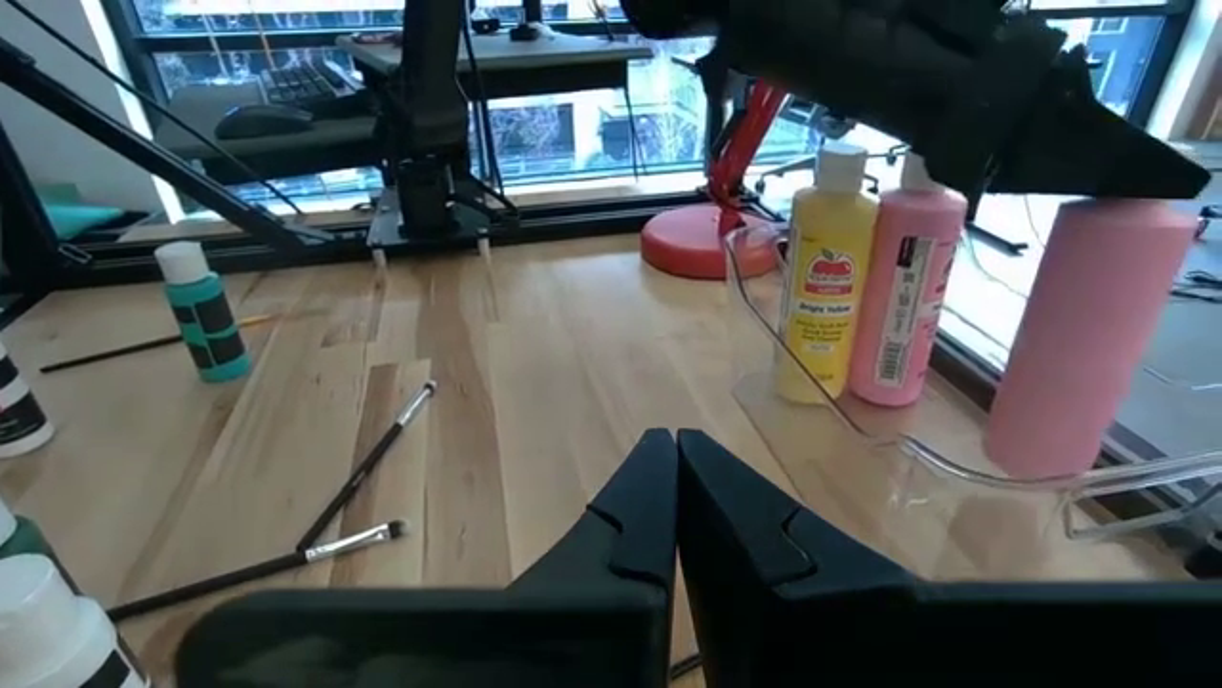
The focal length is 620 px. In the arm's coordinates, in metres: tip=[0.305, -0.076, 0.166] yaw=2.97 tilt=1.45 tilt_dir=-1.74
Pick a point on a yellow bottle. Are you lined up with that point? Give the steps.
Yellow bottle: at (825, 281)
Where the gripper would land if lowered straight down: below the picture
Offset right in the picture ≈ 0.110 m
Offset up in the picture ≈ 0.260 m
Picture right, in the arm's axes = (cos(yaw), sin(yaw)) = (cos(2.97), sin(2.97)) = (-0.985, 0.171)
Picture up, in the arm's axes = (-sin(yaw), cos(yaw)) = (-0.171, -0.985)
Move = offset right × picture right + offset up × picture up = 0.110 × (-0.985, 0.171) + 0.260 × (-0.171, -0.985) = (-0.153, -0.237) m
Goal = tip + move = (0.305, -0.076) + (-0.153, -0.237) = (0.152, -0.313) m
Distance to move = √((-0.153)² + (-0.237)²) = 0.282 m
Lined up (within 0.02 m)? 0.282 ≥ 0.02, so no
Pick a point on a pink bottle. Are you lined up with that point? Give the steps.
Pink bottle: at (1085, 329)
Where the gripper would land if lowered straight down: below the picture
Offset right in the picture ≈ 0.190 m
Offset up in the picture ≈ 0.152 m
Picture right, in the arm's axes = (cos(yaw), sin(yaw)) = (cos(2.97), sin(2.97)) = (-0.985, 0.171)
Picture up, in the arm's axes = (-sin(yaw), cos(yaw)) = (-0.171, -0.985)
Move = offset right × picture right + offset up × picture up = 0.190 × (-0.985, 0.171) + 0.152 × (-0.171, -0.985) = (-0.213, -0.117) m
Goal = tip + move = (0.305, -0.076) + (-0.213, -0.117) = (0.092, -0.193) m
Distance to move = √((-0.213)² + (-0.117)²) = 0.243 m
Lined up (within 0.02 m)? 0.243 ≥ 0.02, so no
